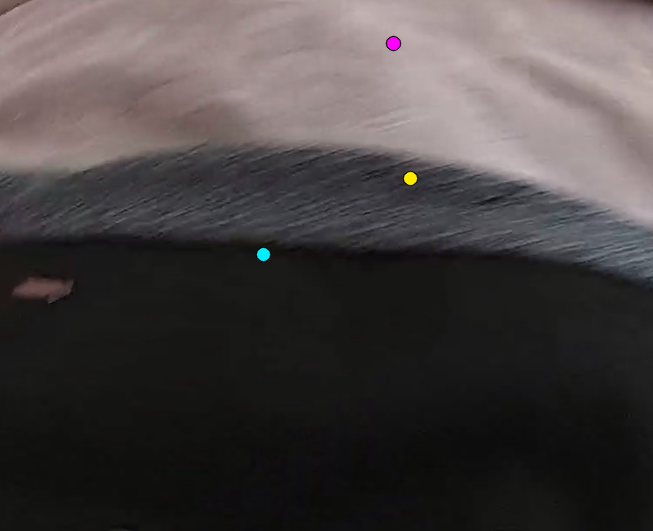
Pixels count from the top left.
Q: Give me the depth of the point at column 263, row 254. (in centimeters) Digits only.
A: 17.4
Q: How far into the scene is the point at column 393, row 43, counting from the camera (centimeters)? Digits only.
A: 23.0
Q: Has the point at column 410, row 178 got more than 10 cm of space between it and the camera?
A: Yes.
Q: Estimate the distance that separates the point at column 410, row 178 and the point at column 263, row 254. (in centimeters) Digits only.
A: 5.4
